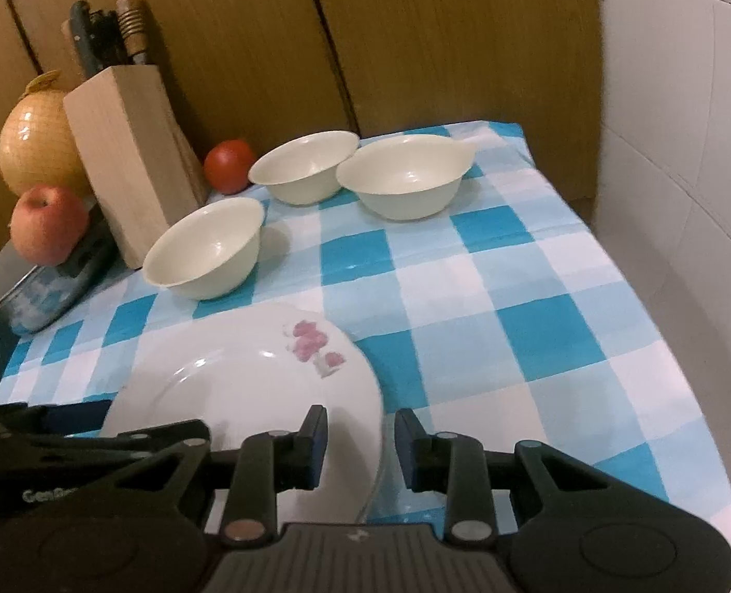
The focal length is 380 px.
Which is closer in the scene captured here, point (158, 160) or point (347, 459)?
point (347, 459)

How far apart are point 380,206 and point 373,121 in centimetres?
21.8

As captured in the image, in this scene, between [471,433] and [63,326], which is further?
[63,326]

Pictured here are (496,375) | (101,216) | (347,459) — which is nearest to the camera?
(347,459)

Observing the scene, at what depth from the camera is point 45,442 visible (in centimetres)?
10.0

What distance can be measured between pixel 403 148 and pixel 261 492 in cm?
34.1

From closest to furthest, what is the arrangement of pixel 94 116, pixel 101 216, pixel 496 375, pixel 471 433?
pixel 471 433, pixel 496 375, pixel 94 116, pixel 101 216

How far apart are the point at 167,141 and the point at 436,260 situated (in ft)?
1.071

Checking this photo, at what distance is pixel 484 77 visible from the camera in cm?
42.2

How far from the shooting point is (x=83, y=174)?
330 millimetres

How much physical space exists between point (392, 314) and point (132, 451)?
17.7 cm

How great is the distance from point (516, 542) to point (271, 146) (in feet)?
1.674

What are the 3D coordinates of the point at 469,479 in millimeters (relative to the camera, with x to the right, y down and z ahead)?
(22, 38, 72)

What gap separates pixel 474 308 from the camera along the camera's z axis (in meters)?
0.242

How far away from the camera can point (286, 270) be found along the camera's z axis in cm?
31.0

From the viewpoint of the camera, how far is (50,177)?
0.996ft

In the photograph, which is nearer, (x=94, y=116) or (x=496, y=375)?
(x=496, y=375)

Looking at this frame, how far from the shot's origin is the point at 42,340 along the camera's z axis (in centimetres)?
34.0

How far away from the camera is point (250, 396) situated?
0.192 m

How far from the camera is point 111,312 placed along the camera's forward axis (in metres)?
0.336

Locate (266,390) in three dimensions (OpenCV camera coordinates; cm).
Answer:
(-5.2, 4.8, 19.1)

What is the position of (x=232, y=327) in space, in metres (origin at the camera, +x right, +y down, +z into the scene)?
(-0.077, 0.017, 0.215)

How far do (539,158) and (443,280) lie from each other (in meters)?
0.371
